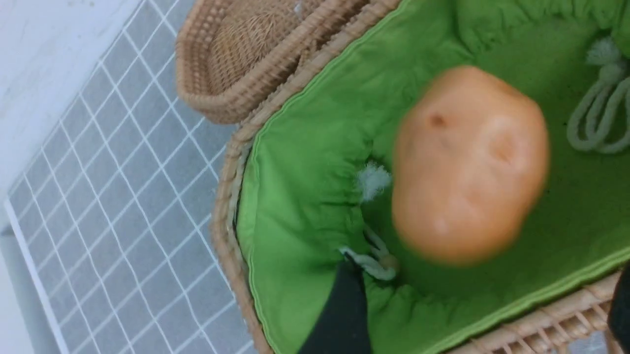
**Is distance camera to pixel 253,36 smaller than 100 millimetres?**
Nope

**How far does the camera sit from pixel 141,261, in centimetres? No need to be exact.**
45 centimetres

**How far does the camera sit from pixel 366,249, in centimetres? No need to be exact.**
29 centimetres

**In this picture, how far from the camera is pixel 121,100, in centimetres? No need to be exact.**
50 centimetres

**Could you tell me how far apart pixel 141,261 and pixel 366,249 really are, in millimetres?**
268 millimetres

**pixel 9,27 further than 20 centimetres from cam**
Yep

